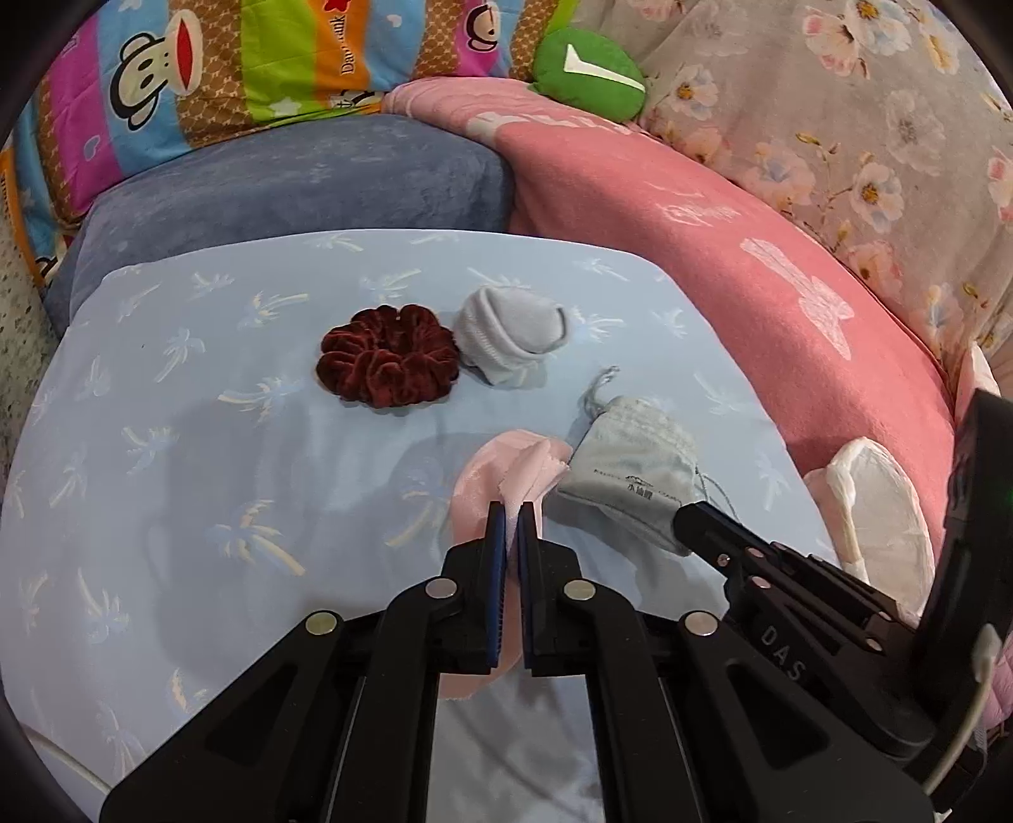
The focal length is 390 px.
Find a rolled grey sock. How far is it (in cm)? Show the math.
Pixel: (511, 333)
Edges: (461, 308), (545, 356)
Size in the image = sqrt((545 - 461)^2 + (356 - 308)^2) = 97 px
Real size ≈ 5.6 cm
Depth = focal length * real size / size in the image = 390 * 5.6 / 97 = 22.5 cm
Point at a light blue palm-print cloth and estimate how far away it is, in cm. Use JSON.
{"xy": [190, 393], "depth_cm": 18.1}
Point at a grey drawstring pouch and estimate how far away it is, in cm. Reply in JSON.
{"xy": [634, 482], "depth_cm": 16.4}
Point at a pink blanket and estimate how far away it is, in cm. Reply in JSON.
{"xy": [729, 266], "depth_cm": 39.4}
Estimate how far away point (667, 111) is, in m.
0.808
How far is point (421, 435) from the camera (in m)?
0.207
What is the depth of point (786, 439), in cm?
40.6
